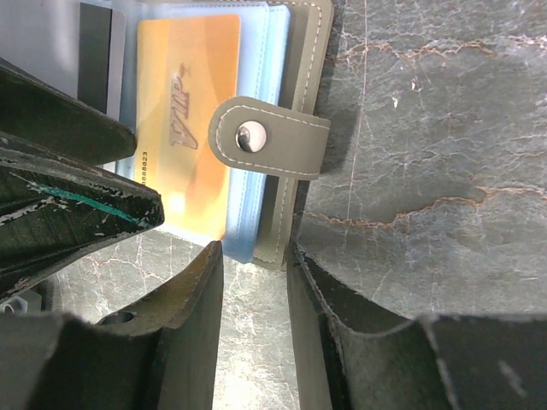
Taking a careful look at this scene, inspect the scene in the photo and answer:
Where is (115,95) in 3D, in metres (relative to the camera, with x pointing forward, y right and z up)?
(0.163, -0.071, 0.049)

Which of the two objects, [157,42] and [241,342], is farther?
[241,342]

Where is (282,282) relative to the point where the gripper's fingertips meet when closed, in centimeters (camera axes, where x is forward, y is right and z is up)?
(0.9, 1.1, -1.6)

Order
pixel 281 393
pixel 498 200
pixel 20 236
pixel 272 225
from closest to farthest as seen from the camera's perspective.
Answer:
pixel 20 236 < pixel 498 200 < pixel 272 225 < pixel 281 393

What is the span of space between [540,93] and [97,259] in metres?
0.205

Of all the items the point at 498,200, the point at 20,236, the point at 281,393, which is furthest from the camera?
the point at 281,393

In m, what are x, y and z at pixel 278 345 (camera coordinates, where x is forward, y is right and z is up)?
(0.165, 0.002, -0.063)

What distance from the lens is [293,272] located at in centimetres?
12.4

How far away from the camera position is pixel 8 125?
13.6 cm

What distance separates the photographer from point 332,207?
14.5cm

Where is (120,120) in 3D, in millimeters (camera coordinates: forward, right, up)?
(168, -71, 39)

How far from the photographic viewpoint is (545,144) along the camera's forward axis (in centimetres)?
11.7

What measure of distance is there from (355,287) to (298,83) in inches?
3.19

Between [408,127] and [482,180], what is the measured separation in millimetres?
30

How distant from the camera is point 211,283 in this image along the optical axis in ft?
0.349

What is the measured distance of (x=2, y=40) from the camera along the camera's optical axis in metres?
0.148

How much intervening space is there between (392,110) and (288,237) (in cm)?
6.0

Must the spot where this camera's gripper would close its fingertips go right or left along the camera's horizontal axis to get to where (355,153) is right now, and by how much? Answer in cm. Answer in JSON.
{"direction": "right", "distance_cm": 3.8}

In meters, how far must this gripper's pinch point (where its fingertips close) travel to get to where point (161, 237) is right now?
0.055

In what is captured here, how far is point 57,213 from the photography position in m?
0.107

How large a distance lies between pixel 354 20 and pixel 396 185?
2.36 inches

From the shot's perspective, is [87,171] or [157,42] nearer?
[87,171]

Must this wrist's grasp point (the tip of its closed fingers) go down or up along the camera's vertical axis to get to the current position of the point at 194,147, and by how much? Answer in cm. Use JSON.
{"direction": "up", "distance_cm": 4.1}

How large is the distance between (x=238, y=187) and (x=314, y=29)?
0.205 ft

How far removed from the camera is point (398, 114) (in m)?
0.131

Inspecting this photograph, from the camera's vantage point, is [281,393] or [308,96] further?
[281,393]

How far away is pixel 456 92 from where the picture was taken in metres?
0.123
